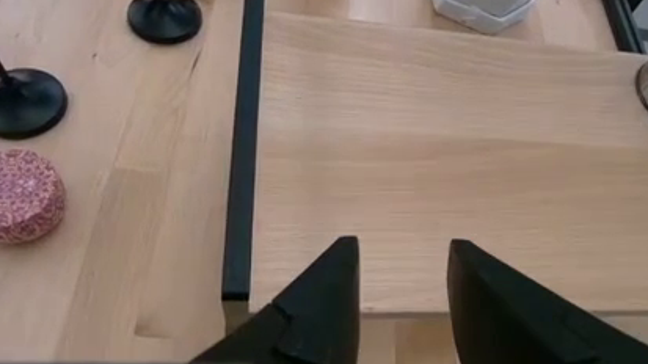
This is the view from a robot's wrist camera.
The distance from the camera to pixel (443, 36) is 34.4 centimetres.
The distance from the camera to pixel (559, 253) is 27.0 centimetres.
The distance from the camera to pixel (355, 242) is 10.3 centimetres.
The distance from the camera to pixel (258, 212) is 25.7 centimetres.
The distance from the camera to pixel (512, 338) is 6.9 centimetres.
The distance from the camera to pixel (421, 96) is 31.3 centimetres.
